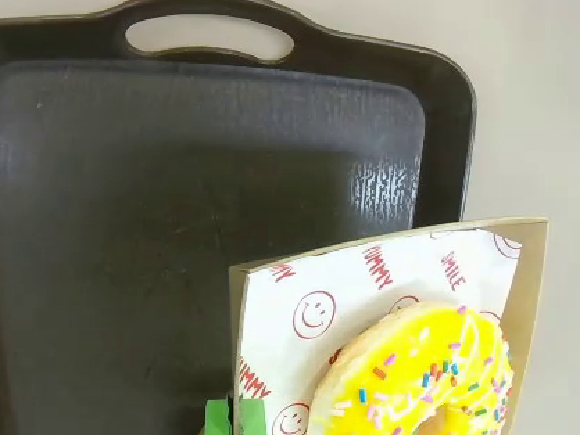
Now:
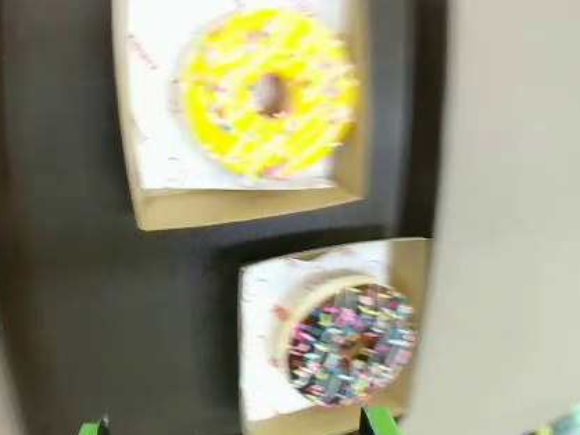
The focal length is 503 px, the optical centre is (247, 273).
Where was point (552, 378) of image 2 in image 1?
out of view
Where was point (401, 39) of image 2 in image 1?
[417, 207]
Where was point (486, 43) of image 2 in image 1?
[524, 206]
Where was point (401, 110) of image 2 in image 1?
hidden
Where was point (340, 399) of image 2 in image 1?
out of view
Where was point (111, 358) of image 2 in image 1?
out of view
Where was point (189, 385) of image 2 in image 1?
out of view
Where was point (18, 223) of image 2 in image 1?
out of view
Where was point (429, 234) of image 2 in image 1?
hidden
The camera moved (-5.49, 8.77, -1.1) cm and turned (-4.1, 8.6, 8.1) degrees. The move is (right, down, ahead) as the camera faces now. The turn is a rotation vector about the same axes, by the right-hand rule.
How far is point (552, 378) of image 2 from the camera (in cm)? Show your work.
Same point in image 1: out of view, so can't triangulate
Estimated depth ≈ 50.8 cm
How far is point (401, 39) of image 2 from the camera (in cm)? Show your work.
Same point in image 1: (417, 207)
Lens distortion: too large to triangulate
Estimated depth ≈ 30.5 cm
